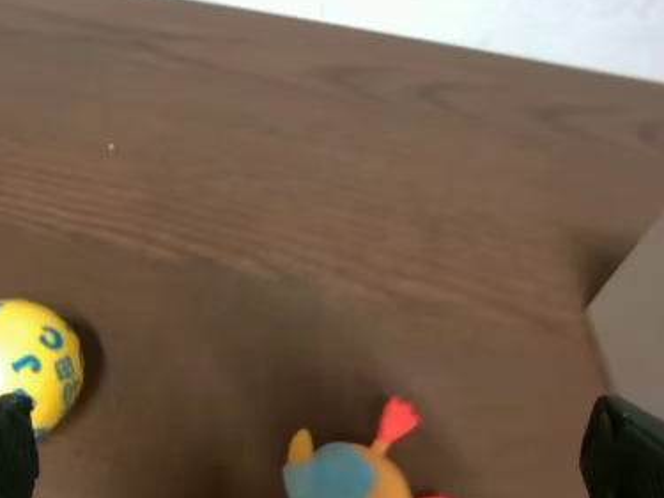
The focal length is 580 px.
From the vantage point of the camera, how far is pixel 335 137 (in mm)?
463

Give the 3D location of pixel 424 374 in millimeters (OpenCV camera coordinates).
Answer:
(51, 70, 330)

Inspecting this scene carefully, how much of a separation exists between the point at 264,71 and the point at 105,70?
0.455 ft

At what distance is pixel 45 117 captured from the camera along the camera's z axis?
428 millimetres

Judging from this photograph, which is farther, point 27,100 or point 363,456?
point 27,100

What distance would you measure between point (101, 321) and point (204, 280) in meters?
0.06

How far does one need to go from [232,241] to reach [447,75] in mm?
295

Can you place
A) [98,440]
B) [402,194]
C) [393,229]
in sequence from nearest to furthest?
[98,440]
[393,229]
[402,194]

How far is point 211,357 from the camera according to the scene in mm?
316

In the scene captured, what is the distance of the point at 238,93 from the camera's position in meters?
0.48

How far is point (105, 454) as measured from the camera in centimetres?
27.3

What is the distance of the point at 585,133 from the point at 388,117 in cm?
17.9

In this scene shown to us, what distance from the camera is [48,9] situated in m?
0.54

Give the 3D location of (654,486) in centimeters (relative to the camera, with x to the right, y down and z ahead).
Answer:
(4.3, 3.2, 8.0)

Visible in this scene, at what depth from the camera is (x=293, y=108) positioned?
0.48m

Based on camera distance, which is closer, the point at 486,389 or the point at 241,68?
the point at 486,389

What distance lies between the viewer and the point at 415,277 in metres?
0.38

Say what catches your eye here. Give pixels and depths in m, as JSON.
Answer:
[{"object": "ball", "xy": [2, 364], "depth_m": 0.232}, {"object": "duck", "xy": [339, 486], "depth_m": 0.230}]
